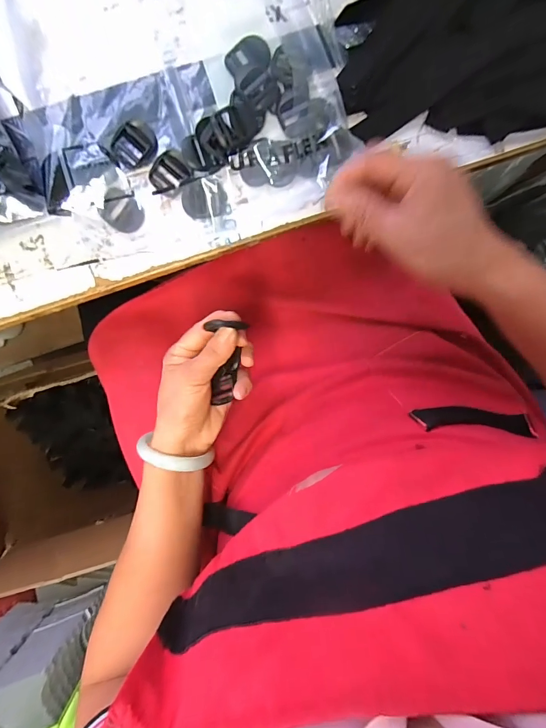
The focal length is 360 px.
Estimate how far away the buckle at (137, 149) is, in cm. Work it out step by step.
Edges: (132, 121), (132, 171)
Real size ≈ 4.5 cm
Apparent size = 171 − 121 = 50 px
Distance from the camera = focal length × real size / apparent size = 360 × 4.5 / 50 = 32.4 cm
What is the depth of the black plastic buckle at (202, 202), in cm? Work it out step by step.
Edges: (181, 199), (227, 199)
Real size ≈ 4.3 cm
Apparent size = 227 − 181 = 46 px
Distance from the camera = focal length × real size / apparent size = 360 × 4.3 / 46 = 33.7 cm
